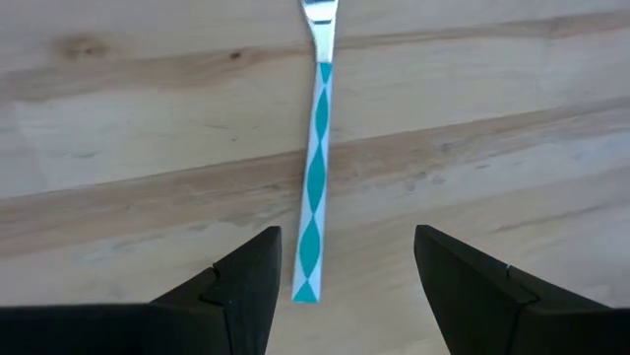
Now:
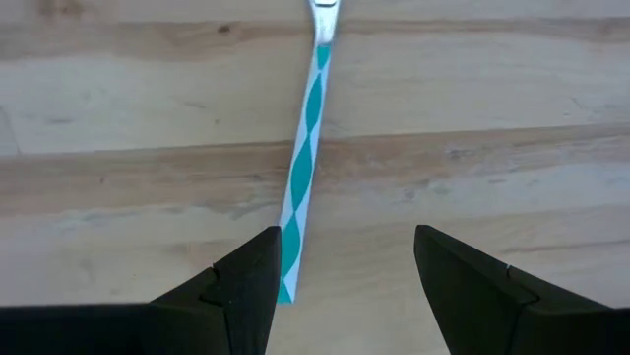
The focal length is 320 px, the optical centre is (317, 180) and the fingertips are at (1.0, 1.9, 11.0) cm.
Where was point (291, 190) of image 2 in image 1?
[308, 196]
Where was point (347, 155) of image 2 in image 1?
[353, 157]
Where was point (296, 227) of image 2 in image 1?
[316, 229]
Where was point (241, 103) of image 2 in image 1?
[254, 120]
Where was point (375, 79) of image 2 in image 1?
[371, 87]
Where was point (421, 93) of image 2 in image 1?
[411, 95]
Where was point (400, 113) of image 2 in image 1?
[395, 115]
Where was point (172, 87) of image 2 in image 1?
[190, 112]
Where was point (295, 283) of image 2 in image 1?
[319, 282]
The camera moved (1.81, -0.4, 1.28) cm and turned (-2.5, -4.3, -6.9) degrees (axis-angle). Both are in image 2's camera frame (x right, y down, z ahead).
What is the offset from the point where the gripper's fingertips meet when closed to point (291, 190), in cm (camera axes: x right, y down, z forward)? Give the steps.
Same point in image 1: (308, 196)
Lens distortion: small
With the camera's turn undone = (308, 196) rotated by (2.5, 4.3, 6.9) degrees = (331, 182)
Parallax in x = 331 − 291 = 40 px
Pixels from centre = 331 − 317 = 14 px
Depth = (focal length × move right − pixels from centre × move ahead) ÷ parallax = (320 × 1.81 − 14 × 1.28) ÷ 40 = (579.2 − 17.92) ÷ 40 = 561.28 ÷ 40 = 14.0 cm
Right of the camera = (x − centre x) × depth ÷ focal length = (291 − 317) × 14.0 ÷ 320 = -1.1 cm
Down from the camera = (y − centre y) × depth ÷ focal length = (190 − 180) × 14.0 ÷ 320 = 0.4 cm
Offset = (right, down, depth) − fingertips = (-1.1, 0.4, 14.0) − (1.0, 1.9, 11.0) = (-2.1, -1.5, 3.0) cm
Between the fingers? no
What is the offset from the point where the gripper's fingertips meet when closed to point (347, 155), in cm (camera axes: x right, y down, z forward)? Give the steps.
Same point in image 1: (353, 157)
Lens distortion: small
With the camera's turn undone = (353, 157) rotated by (2.5, 4.3, 6.9) degrees = (381, 149)
Parallax in x = 381 − 347 = 34 px
Pixels from centre = 381 − 317 = 64 px
Depth = (focal length × move right − pixels from centre × move ahead) ÷ parallax = (320 × 1.81 − 64 × 1.28) ÷ 34 = (579.2 − 81.92) ÷ 34 = 497.28 ÷ 34 = 14.6 cm
Right of the camera = (x − centre x) × depth ÷ focal length = (347 − 317) × 14.6 ÷ 320 = 1.4 cm
Down from the camera = (y − centre y) × depth ÷ focal length = (155 − 180) × 14.6 ÷ 320 = -1.1 cm
Offset = (right, down, depth) − fingertips = (1.4, -1.1, 14.6) − (1.0, 1.9, 11.0) = (0.4, -3.0, 3.6) cm
Between the fingers? no
